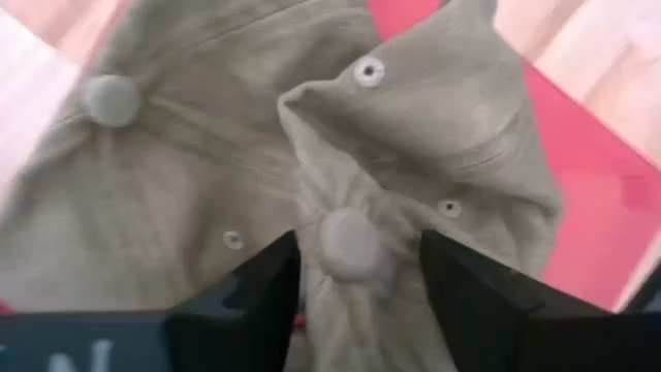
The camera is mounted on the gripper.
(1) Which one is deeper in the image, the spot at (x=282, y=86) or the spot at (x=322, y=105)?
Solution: The spot at (x=282, y=86) is the farther one.
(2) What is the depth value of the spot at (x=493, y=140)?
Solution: Estimated at 95 mm.
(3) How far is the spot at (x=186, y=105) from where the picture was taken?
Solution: I'd estimate 117 mm.
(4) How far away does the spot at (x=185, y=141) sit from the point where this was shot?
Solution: The depth is 120 mm.
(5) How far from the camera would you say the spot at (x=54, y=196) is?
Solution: Maybe 101 mm.
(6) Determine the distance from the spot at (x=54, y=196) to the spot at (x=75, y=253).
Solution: Approximately 19 mm.
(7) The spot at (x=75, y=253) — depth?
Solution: Maybe 103 mm.
